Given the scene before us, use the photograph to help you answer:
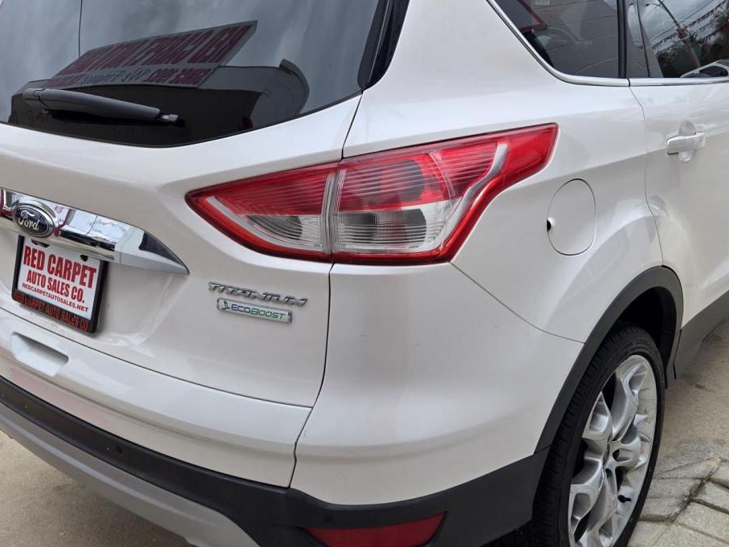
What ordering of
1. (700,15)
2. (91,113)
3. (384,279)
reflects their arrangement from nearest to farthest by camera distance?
1. (384,279)
2. (91,113)
3. (700,15)

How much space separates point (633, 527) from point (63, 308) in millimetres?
1675

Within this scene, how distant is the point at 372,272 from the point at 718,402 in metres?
2.23

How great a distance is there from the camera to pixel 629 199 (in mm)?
2135

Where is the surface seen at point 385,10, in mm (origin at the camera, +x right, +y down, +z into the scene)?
(45, -541, 1759)

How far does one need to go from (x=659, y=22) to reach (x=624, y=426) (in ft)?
3.98

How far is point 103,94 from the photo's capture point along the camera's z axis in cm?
196

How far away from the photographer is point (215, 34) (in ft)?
6.20

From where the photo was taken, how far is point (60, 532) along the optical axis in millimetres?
2793

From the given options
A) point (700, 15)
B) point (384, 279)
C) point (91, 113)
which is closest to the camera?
point (384, 279)

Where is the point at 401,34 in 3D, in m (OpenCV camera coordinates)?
(0.08, -0.49, 1.76)

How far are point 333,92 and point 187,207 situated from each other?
1.22 feet

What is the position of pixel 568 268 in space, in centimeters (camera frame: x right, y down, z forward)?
(46, -1, 191)

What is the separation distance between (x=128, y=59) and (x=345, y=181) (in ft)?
2.25

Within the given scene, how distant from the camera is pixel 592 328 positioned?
1992mm

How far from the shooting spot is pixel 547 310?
73.2 inches

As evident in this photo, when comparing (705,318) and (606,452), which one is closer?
(606,452)

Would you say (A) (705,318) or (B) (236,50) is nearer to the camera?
(B) (236,50)

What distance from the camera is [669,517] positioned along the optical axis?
2.62m

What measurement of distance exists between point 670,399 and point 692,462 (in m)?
0.48

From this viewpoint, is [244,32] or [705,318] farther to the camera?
[705,318]

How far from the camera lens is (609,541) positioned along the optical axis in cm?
237

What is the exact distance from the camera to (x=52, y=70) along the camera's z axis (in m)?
2.15
